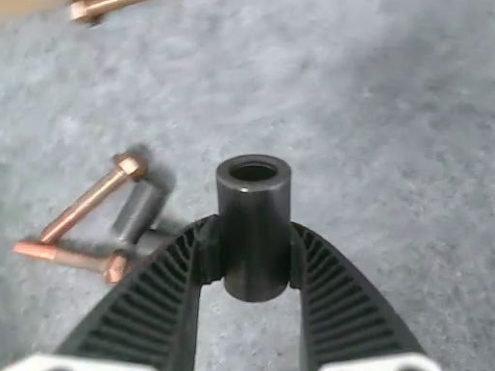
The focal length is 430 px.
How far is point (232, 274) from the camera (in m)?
0.118
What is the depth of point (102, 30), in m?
0.263
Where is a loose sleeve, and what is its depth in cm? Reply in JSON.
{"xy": [136, 209], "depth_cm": 23.7}
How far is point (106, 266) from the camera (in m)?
0.239
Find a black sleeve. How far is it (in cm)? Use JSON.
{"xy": [254, 195], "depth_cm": 10.7}
